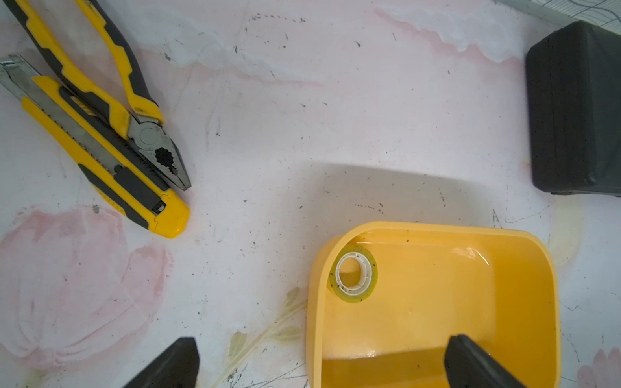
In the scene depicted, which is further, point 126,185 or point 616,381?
point 616,381

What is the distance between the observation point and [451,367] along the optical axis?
0.09m

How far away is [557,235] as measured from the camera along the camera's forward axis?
0.34m

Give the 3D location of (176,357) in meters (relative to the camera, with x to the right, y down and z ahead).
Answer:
(-0.041, 0.048, 0.083)

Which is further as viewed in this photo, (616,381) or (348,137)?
(616,381)

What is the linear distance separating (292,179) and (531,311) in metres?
0.28

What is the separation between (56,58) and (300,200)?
0.20 metres

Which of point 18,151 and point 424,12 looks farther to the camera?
point 424,12

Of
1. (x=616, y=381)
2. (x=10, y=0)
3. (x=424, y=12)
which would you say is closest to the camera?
(x=10, y=0)

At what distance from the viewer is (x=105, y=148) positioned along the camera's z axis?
7.77 inches

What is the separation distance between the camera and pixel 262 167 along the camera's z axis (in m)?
0.24

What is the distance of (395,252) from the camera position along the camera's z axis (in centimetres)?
26.7

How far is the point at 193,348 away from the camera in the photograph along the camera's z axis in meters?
0.09

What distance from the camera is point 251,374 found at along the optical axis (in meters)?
0.22

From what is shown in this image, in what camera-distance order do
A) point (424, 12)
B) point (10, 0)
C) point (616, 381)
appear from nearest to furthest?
point (10, 0) < point (424, 12) < point (616, 381)

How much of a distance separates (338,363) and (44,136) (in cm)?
29.0

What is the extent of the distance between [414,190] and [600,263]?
33.0cm

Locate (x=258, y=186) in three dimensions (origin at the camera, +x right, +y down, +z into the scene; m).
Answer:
(-0.046, -0.006, 0.241)

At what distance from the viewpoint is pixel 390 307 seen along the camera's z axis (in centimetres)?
26.0

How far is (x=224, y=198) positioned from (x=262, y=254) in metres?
0.06

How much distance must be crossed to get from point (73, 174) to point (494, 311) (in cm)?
42.1

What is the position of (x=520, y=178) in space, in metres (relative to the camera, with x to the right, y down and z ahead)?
(0.275, -0.019, 0.333)

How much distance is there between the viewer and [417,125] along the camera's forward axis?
29.6 centimetres
